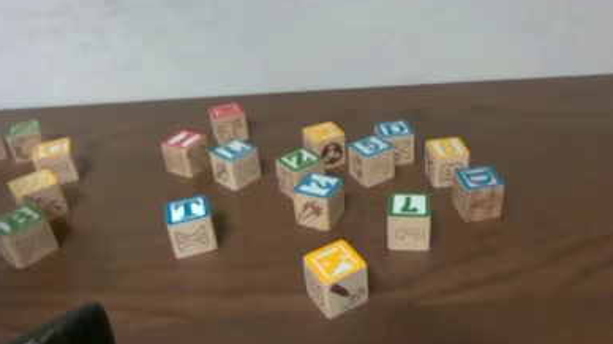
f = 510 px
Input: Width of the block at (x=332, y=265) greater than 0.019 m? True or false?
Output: True.
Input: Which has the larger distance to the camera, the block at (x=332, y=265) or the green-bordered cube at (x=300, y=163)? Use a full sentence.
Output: In terms of distance to the camera, between the block at (x=332, y=265) and the green-bordered cube at (x=300, y=163) the larger belongs to the green-bordered cube.
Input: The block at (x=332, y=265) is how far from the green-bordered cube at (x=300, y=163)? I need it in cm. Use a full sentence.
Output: The distance from the green-bordered cube at (x=300, y=163) to the block at (x=332, y=265) is 12.6 cm.
